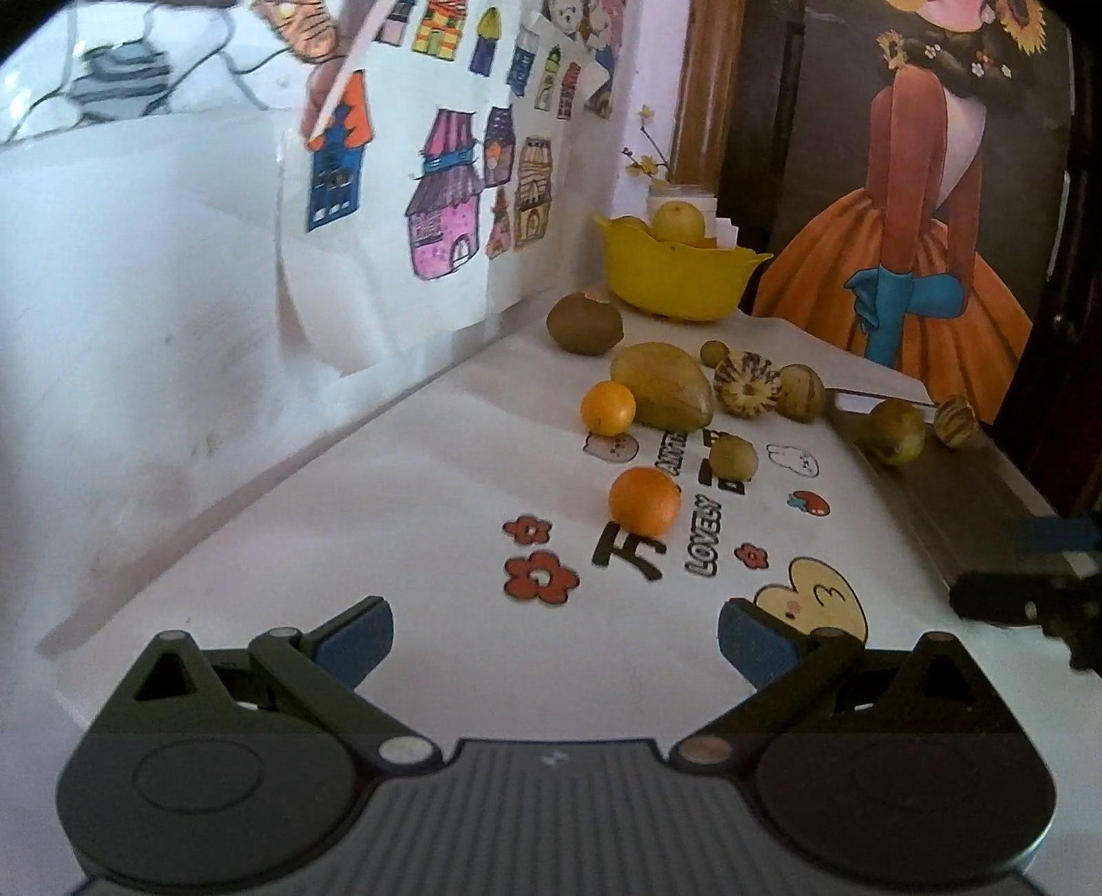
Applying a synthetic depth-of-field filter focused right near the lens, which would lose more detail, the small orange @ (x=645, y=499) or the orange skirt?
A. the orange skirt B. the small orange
A.
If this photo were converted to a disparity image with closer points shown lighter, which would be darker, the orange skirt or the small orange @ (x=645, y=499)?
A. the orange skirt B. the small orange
A.
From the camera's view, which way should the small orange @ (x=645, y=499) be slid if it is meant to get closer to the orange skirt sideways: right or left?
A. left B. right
B.
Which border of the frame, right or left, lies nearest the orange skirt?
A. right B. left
A.
